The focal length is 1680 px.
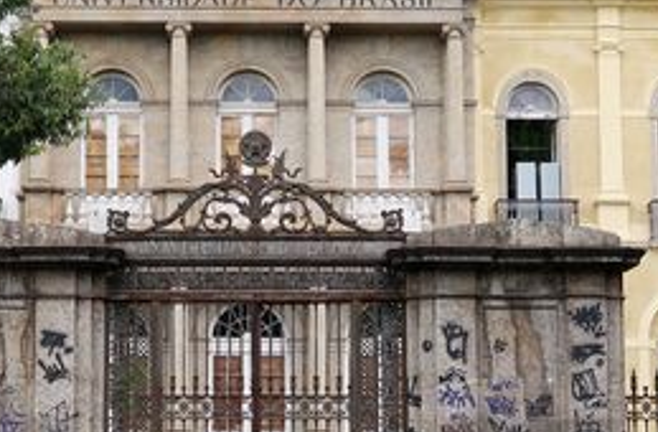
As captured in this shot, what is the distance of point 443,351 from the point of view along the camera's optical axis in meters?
18.1

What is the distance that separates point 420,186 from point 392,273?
1522 centimetres

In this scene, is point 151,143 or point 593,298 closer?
point 593,298

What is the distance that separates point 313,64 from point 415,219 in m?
3.89

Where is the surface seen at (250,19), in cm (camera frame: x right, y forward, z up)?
(-156, 3335, 388)

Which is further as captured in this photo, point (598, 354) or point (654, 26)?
point (654, 26)

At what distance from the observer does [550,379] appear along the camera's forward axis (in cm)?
1821

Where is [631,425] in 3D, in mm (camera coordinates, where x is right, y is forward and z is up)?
(3585, 19912, -2488)

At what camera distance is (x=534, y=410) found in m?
18.2

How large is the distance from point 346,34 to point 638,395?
16.6m

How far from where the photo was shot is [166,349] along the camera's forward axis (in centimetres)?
1875

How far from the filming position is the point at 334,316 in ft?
62.9

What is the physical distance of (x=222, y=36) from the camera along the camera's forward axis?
111 feet

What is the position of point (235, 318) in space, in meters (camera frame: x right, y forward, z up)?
(-1.08, 19.16, -1.18)

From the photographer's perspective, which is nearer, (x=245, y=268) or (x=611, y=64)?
(x=245, y=268)

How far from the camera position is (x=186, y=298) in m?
18.0

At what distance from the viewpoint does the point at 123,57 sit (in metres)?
33.8

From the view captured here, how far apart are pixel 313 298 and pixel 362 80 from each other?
16.7 metres

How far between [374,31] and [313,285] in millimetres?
16321

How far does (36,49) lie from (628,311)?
1553cm

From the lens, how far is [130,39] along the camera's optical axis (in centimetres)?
3381
